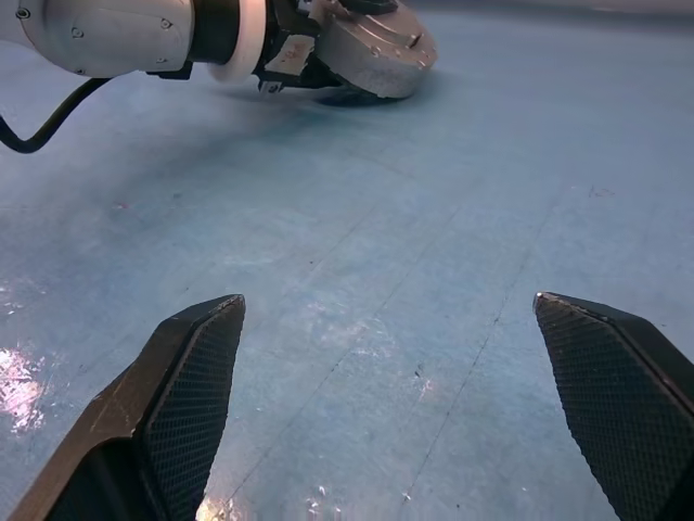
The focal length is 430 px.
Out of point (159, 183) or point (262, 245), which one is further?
point (159, 183)

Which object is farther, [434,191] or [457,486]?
[434,191]

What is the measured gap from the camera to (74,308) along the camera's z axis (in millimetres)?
164

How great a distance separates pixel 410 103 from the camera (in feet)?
0.965

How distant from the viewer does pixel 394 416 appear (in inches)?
4.97

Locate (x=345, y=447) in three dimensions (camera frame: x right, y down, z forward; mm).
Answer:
(1, 52, 120)

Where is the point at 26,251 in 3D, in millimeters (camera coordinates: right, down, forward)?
(-142, -5, 193)

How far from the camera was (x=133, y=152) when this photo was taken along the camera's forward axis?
0.849ft

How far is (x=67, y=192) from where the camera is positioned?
229mm

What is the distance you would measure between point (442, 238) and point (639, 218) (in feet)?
0.289

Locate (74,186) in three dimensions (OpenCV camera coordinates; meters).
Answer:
(-0.146, -0.041, 0.233)

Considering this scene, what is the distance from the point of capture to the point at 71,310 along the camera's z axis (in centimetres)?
16.3

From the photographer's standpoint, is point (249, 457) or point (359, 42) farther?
point (359, 42)

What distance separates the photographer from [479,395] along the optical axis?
0.129m

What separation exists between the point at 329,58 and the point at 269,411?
0.226 meters

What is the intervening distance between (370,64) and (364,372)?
20.6 centimetres

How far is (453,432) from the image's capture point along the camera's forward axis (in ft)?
0.398

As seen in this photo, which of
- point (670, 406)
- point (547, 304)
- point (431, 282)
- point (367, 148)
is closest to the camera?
point (670, 406)

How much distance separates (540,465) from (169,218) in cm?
17.9

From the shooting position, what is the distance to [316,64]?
27.8 centimetres

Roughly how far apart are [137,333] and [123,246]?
0.055 meters

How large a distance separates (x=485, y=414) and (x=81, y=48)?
230 millimetres

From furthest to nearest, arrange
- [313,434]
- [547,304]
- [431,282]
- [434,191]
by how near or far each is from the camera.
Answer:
[434,191] → [431,282] → [313,434] → [547,304]
